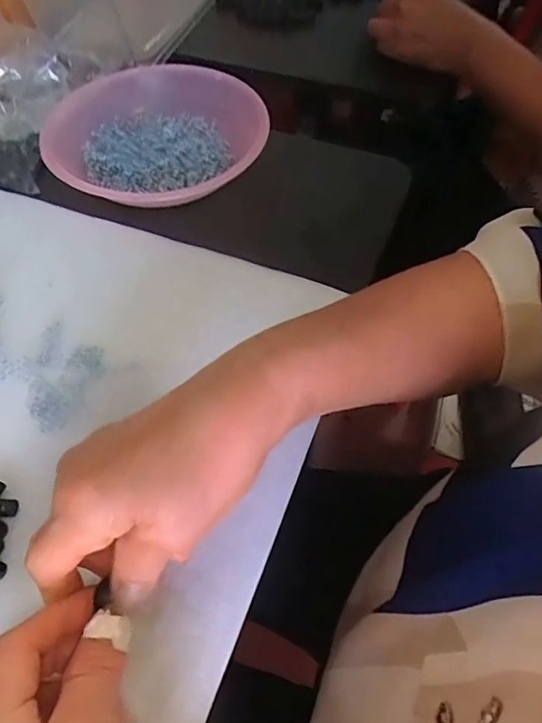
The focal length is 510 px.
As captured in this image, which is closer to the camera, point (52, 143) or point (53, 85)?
point (52, 143)

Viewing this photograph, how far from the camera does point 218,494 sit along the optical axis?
8.24 inches

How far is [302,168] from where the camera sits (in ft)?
1.711

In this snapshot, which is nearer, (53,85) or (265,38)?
(53,85)

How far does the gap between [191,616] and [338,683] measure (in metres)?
0.106

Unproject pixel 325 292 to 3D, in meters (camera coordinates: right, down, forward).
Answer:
(0.040, -0.050, 0.373)

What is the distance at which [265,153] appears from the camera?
20.39 inches

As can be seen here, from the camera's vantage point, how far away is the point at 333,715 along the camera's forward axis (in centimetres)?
29.5

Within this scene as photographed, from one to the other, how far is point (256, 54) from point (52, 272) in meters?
0.544

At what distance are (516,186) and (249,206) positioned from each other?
0.350m

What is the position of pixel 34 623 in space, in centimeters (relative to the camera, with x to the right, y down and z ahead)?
(-10.0, 11.1, 21.8)

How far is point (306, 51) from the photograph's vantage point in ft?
2.282

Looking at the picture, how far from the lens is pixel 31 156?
0.470m

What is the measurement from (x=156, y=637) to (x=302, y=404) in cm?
14.3

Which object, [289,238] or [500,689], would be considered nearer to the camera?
[500,689]

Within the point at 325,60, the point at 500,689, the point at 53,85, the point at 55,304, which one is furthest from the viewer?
the point at 325,60

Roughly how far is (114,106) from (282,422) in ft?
1.384

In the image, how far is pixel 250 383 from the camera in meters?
0.219

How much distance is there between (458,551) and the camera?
23.8 centimetres

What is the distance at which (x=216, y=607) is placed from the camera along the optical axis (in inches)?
10.14

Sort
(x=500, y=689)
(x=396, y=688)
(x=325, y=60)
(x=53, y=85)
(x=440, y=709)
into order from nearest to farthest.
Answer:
(x=500, y=689) → (x=440, y=709) → (x=396, y=688) → (x=53, y=85) → (x=325, y=60)

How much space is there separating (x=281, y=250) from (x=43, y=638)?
19.43 inches

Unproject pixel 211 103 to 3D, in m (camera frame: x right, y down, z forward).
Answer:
(-0.057, -0.245, 0.489)
